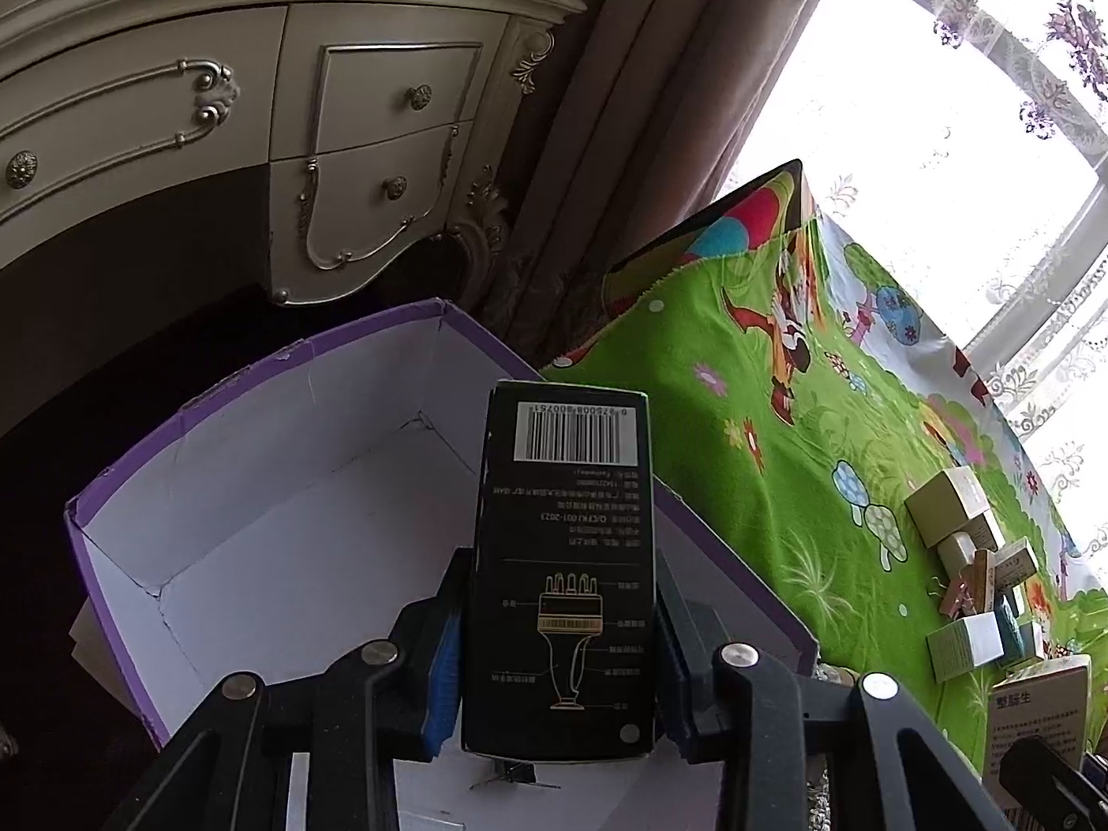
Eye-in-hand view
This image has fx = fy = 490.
Query: Please work out how wide the black box @ 562,595 is. In millimeters, please. Digits only.
Result: 37
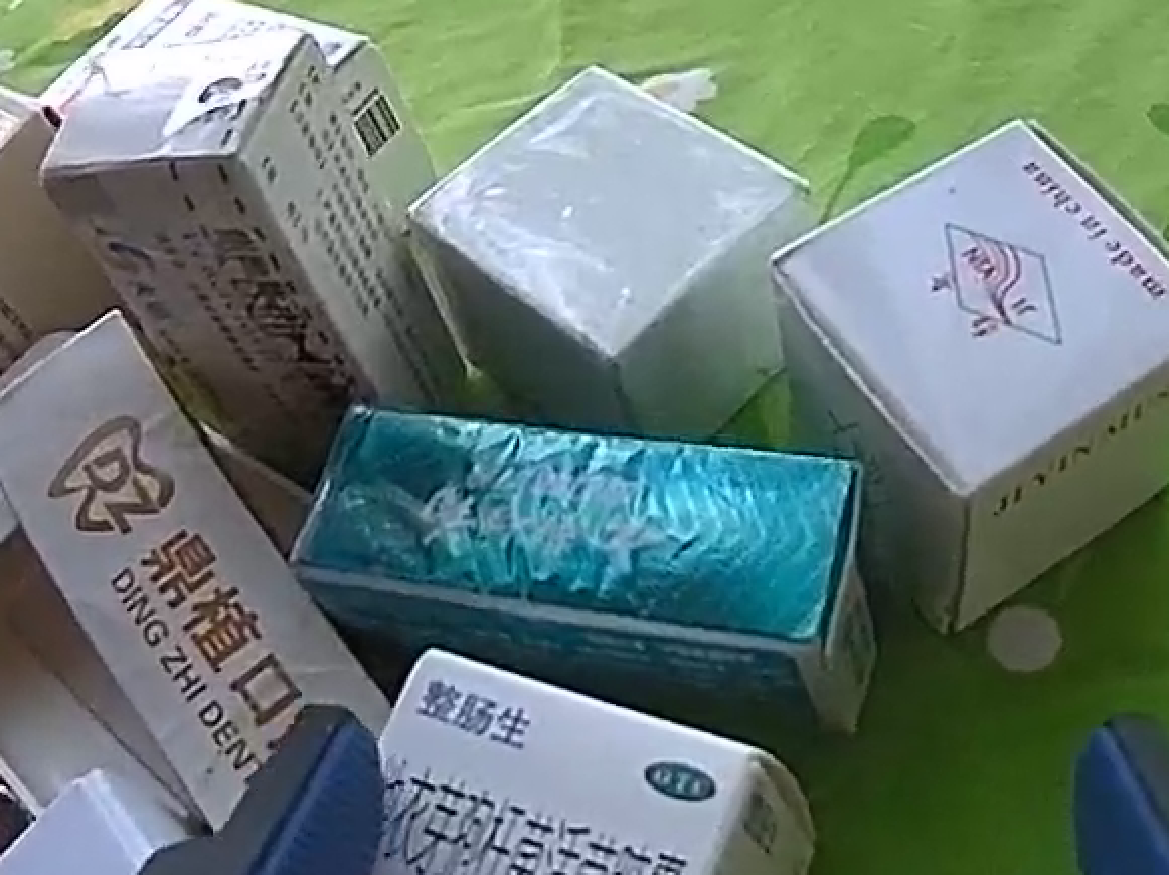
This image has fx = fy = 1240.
Query: Please work out how wide the white card cube box @ 606,240 is. In millimeters, please. Digits only.
Result: 50
